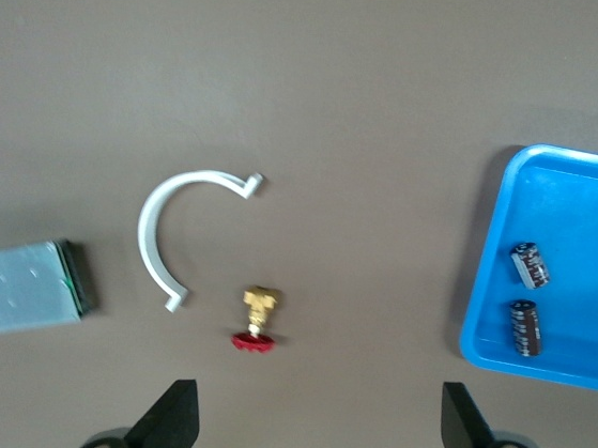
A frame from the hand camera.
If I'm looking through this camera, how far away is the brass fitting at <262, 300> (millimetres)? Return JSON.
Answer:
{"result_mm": 492}
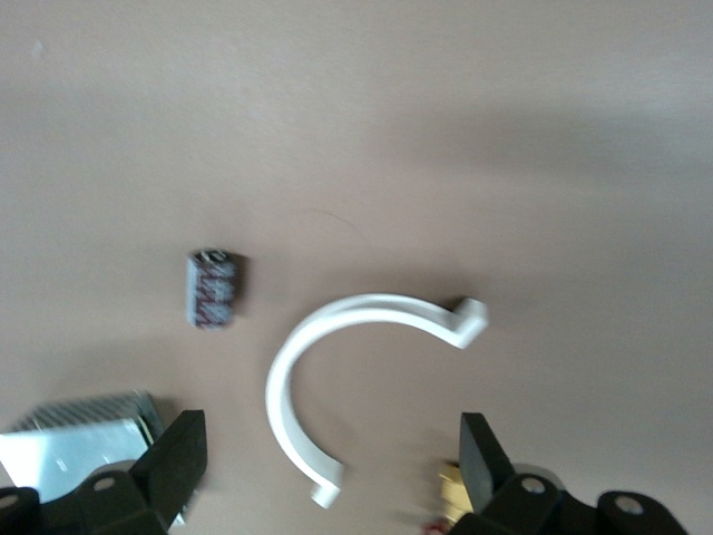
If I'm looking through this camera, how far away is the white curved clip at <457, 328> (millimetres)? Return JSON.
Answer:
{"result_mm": 270}
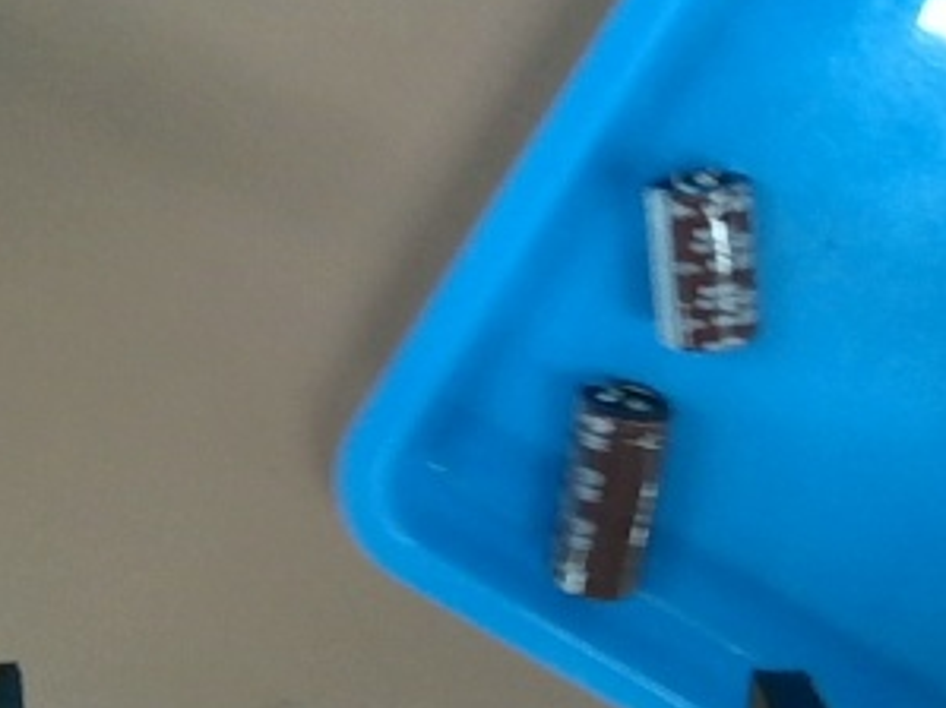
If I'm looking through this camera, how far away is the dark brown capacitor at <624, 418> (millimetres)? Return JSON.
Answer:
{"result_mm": 354}
